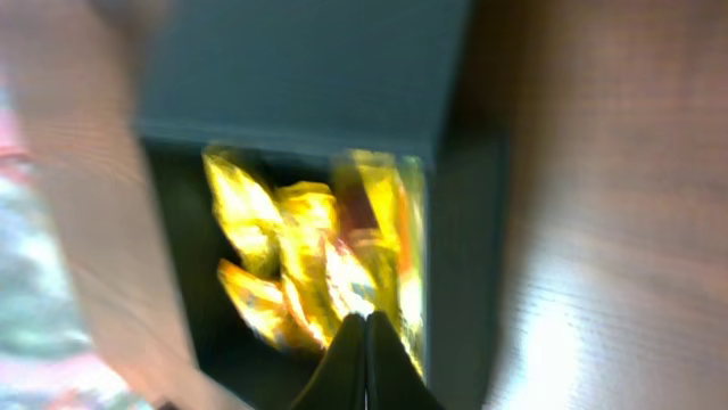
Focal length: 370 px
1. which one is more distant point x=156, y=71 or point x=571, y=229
point x=156, y=71
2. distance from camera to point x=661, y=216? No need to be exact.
approx. 147 mm
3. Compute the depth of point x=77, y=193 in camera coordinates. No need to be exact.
approx. 563 mm
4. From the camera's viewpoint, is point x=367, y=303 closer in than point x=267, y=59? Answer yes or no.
no
